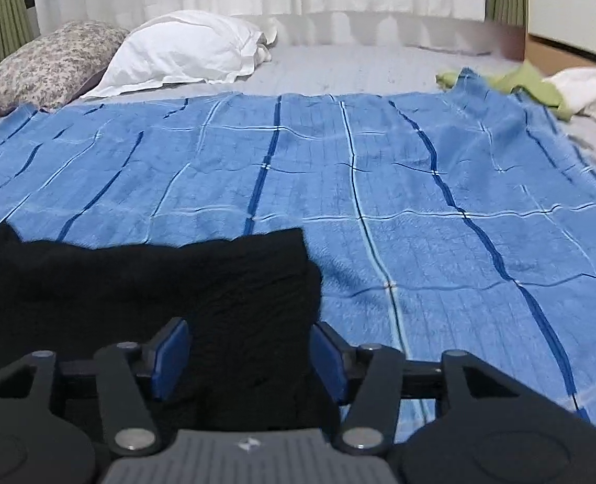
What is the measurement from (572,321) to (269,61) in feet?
3.808

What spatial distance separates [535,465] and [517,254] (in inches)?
11.68

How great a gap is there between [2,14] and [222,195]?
1.763 metres

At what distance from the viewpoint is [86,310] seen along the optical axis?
23.7 centimetres

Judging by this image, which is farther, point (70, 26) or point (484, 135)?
point (70, 26)

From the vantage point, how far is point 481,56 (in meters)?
1.360

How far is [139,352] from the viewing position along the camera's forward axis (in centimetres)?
9.0

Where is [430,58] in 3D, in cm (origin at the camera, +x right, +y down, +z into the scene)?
(47.9, -62.9, 120.3)

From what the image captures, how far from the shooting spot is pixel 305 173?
1.450 feet

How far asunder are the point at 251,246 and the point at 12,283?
192 mm

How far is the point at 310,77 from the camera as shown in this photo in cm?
93.3

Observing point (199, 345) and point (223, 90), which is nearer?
point (199, 345)

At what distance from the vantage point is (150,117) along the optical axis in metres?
0.635

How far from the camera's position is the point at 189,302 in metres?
0.231

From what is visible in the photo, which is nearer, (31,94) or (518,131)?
(518,131)

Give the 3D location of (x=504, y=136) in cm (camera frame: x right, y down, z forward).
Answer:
(29.8, -14.5, 48.7)

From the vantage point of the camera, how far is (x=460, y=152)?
1.520 feet
